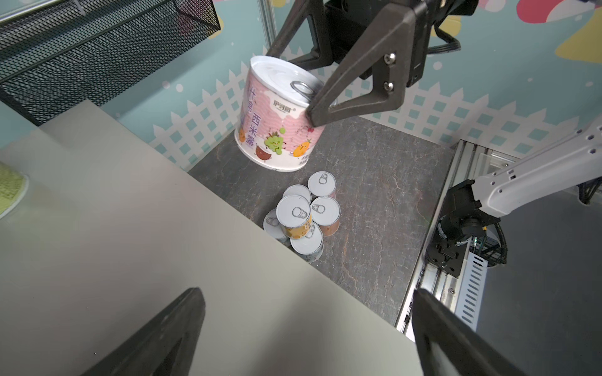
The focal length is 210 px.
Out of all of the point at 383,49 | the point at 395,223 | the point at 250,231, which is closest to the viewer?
the point at 383,49

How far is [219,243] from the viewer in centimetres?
18.0

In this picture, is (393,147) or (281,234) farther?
(393,147)

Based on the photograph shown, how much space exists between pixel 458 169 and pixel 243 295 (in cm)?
68.0

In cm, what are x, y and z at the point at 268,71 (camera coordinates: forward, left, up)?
(16.7, 2.9, 8.1)

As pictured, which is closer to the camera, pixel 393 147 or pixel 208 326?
pixel 208 326

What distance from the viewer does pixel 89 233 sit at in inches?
7.75

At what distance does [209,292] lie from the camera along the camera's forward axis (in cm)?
16.0

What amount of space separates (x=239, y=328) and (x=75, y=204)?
0.216 m

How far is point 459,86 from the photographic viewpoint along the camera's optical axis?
0.573 m

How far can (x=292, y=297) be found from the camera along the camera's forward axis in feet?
0.503

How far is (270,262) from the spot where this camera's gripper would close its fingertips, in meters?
0.080

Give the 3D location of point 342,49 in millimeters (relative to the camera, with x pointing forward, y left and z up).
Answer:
(210, -37, 123)

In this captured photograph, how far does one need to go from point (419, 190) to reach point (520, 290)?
27.4 cm

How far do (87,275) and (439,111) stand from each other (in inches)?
31.90

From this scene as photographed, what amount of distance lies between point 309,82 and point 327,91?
40 millimetres

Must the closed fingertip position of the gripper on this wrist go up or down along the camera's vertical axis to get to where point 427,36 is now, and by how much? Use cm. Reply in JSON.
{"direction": "up", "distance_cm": 14.6}

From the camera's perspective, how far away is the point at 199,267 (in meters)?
0.171

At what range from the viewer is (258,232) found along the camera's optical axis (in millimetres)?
183

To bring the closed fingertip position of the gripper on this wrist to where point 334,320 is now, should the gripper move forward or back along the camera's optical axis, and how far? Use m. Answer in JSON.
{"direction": "forward", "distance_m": 0.049}

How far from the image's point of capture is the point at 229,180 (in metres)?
0.662

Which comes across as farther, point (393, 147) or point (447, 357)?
point (393, 147)

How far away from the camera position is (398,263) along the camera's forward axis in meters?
0.489

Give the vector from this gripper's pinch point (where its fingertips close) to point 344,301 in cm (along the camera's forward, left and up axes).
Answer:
(5.5, -2.9, -2.9)

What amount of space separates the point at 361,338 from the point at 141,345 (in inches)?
4.86

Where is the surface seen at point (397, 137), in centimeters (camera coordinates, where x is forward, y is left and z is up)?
(70.3, -30.9, 13.8)

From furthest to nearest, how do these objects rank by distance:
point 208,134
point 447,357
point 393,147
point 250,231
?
point 208,134, point 393,147, point 250,231, point 447,357
